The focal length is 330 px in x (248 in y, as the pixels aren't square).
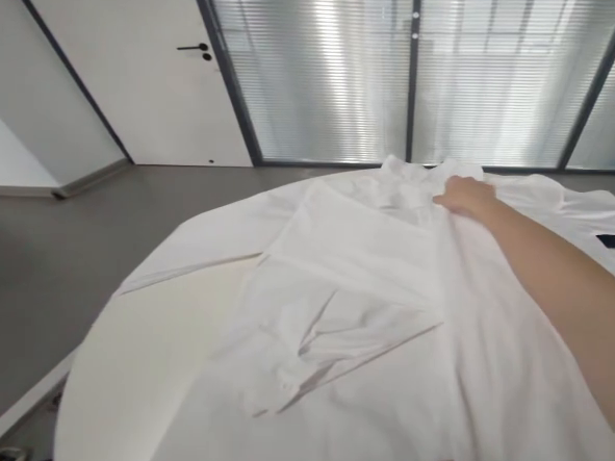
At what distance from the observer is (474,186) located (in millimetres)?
450

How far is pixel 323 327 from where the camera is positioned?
15.11 inches

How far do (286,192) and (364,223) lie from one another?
0.197 meters

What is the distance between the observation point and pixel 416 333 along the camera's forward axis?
1.149 feet

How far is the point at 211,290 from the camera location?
477 millimetres

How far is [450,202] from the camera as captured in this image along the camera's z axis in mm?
481

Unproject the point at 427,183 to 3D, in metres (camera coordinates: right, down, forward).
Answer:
(0.237, -0.123, 0.618)

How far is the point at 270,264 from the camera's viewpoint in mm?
492

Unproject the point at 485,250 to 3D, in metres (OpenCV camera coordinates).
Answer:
(0.228, 0.036, 0.390)

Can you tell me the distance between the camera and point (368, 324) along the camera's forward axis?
14.71 inches

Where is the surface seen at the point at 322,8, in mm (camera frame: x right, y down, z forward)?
(125, -2878, 3009)

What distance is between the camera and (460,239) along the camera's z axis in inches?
16.57

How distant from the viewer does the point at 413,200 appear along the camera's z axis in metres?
0.571
